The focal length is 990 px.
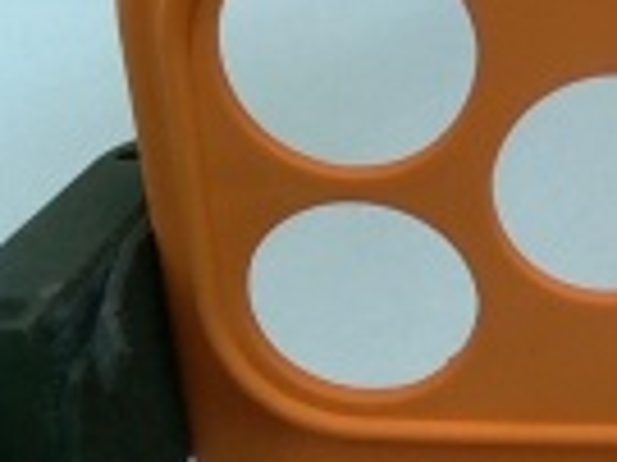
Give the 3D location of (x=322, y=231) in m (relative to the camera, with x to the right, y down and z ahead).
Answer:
(0.005, 0.000, 0.275)

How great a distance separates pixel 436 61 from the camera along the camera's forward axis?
0.31 meters

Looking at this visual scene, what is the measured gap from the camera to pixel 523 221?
0.28m

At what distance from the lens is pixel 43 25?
0.31 m

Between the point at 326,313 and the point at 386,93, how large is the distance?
0.08 meters

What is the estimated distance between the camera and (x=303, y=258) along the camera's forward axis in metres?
0.27

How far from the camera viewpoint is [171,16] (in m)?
0.07

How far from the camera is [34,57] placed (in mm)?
308

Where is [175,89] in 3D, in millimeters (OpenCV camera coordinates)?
(-8, -10, 68)

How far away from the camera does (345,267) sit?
0.881 ft

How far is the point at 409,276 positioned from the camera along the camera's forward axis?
267 mm

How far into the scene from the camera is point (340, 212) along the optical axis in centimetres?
27.9

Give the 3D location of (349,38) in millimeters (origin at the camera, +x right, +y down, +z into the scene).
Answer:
(14, -61, 314)
